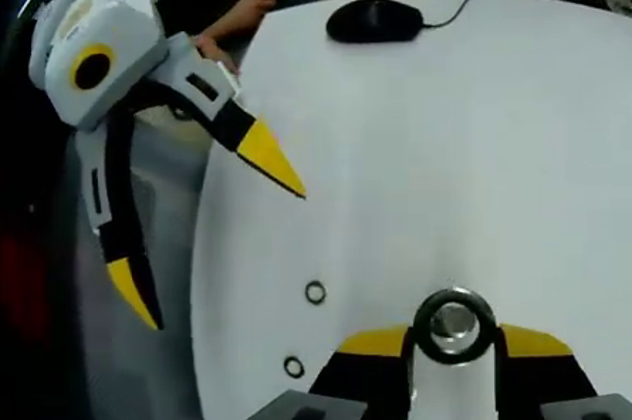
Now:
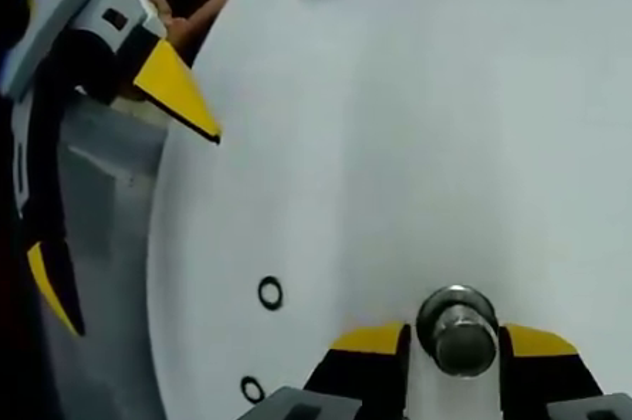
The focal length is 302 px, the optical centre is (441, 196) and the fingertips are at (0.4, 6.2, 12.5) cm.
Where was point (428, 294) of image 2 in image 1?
[430, 293]
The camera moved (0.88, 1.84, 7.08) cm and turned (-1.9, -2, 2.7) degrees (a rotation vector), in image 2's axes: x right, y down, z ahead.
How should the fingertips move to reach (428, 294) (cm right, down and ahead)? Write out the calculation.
In image 1: (430, 293)
Lens distortion: small
With the camera's turn undone = (430, 293) rotated by (1.9, 2, -2.7) degrees = (445, 282)
Parallax in x = 445 − 428 = 17 px
Pixels from centre = 445 − 441 = 4 px
Depth = (focal length × move right − pixels from centre × move ahead) ÷ parallax = (302 × 0.88 − 4 × 7.08) ÷ 17 = (265.76 − 28.32) ÷ 17 = 237.44 ÷ 17 = 14.0 cm
Right of the camera ≈ -0.6 cm
Down from the camera ≈ 4.7 cm
Offset = (right, down, depth) − fingertips = (-0.6, 4.7, 14.0) − (0.4, 6.2, 12.5) = (-1.0, -1.5, 1.5) cm
Between the fingers? maybe
